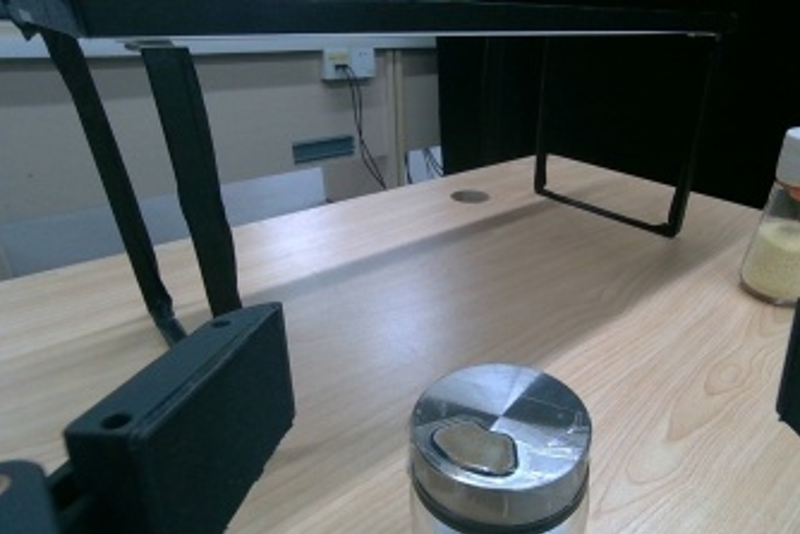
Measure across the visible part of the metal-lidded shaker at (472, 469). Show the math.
Physical size ≈ 5.5 cm
Edges: (410, 469), (588, 469)
Apparent size = 588 − 410 = 178 px
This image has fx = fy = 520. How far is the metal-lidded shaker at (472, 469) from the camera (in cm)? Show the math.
Distance = focal length × physical size ÷ apparent size = 520 × 5.5 ÷ 178 = 16.1 cm
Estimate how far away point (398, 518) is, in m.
0.272
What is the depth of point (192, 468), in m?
0.065
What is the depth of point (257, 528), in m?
0.267
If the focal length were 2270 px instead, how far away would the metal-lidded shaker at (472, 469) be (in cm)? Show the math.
Distance = focal length × physical size ÷ apparent size = 2270 × 5.5 ÷ 178 = 70.1 cm
